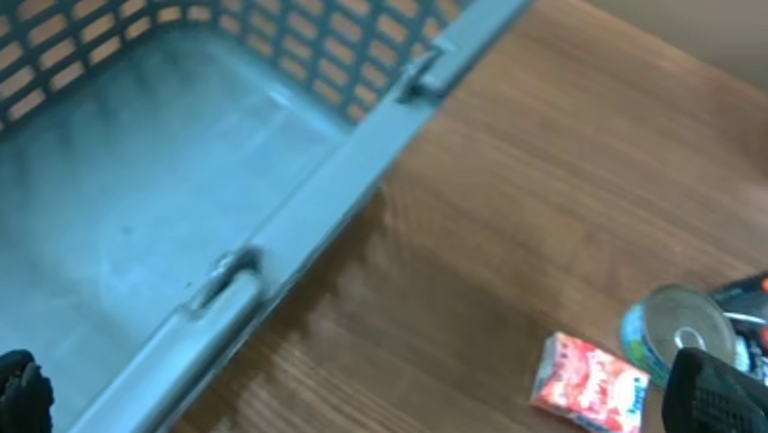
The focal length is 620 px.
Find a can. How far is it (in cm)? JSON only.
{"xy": [675, 319], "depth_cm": 46.2}
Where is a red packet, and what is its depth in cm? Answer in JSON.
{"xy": [591, 390], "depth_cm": 42.0}
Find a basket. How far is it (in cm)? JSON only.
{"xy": [117, 29], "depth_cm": 47.4}
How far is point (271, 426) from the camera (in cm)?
40.7
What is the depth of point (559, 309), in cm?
48.7
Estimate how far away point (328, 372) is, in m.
0.431
